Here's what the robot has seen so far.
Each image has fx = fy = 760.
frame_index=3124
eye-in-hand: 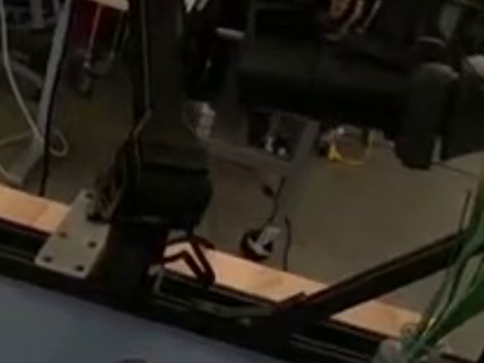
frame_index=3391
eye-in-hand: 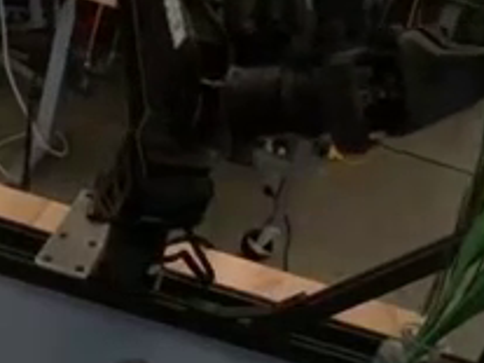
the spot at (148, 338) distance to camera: 26.1 inches
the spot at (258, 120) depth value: 20.8 inches
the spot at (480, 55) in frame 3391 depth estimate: 18.3 inches
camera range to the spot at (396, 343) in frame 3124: 21.8 inches
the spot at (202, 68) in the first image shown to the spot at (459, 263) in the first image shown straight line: 8.7 inches
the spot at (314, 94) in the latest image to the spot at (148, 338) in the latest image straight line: 11.3 inches
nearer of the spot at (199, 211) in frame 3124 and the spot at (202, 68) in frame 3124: the spot at (202, 68) in frame 3124
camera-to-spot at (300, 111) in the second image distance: 19.9 inches
